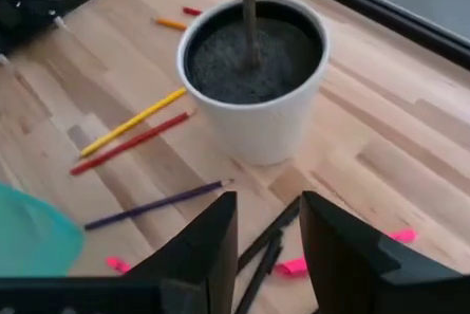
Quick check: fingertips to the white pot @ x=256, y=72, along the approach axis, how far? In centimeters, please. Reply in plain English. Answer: Roughly 21.4 cm.
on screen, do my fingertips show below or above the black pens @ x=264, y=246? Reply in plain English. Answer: The fingertips appear above the black pens @ x=264, y=246 in the photo.
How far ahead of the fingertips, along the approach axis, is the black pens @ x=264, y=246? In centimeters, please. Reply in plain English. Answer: 19.1 cm from the fingertips.
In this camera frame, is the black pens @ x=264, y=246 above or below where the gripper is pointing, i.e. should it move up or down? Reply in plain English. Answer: Go down.
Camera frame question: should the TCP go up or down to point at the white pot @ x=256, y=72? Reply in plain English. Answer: That's a move up.
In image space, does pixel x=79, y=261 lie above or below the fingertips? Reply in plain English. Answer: Pixel x=79, y=261 appears below the fingertips in the frame.
